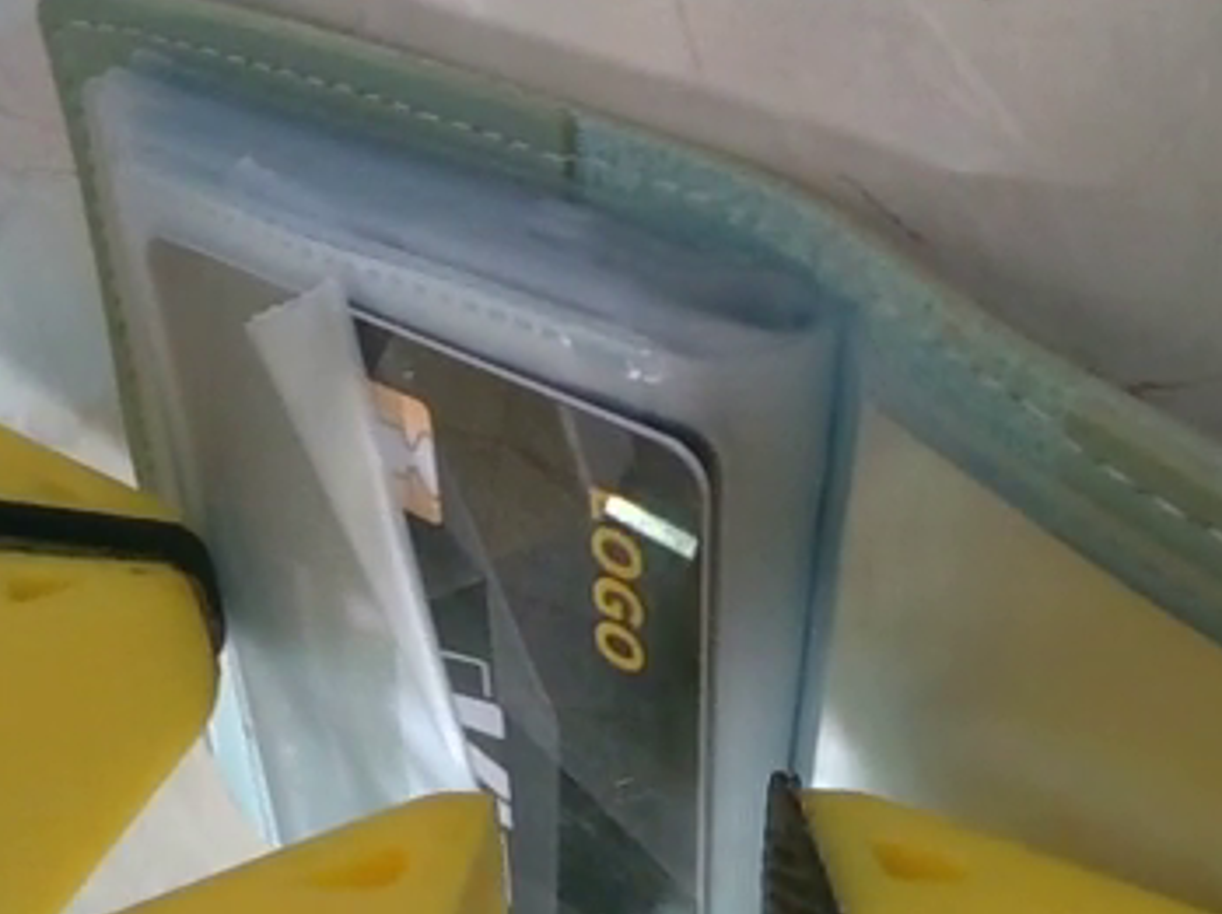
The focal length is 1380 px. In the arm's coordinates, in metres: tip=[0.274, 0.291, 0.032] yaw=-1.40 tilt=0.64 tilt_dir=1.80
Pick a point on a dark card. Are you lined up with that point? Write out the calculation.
Dark card: at (600, 656)
Going straight down, the gripper lands at: (702, 794)
Offset right in the picture ≈ -0.008 m
Offset up in the picture ≈ 0.010 m
Picture right, in the arm's axes = (cos(yaw), sin(yaw)) = (cos(-1.40), sin(-1.40)) = (0.170, -0.985)
Picture up, in the arm's axes = (-sin(yaw), cos(yaw)) = (0.985, 0.170)
Move = offset right × picture right + offset up × picture up = -0.008 × (0.170, -0.985) + 0.010 × (0.985, 0.170) = (0.008, 0.010) m
New position = tip + move = (0.274, 0.291) + (0.008, 0.010) = (0.282, 0.301) m
Distance to move = √(0.008² + 0.010²) = 0.013 m
Lined up (within 0.02 m)? 0.013 < 0.02, so yes
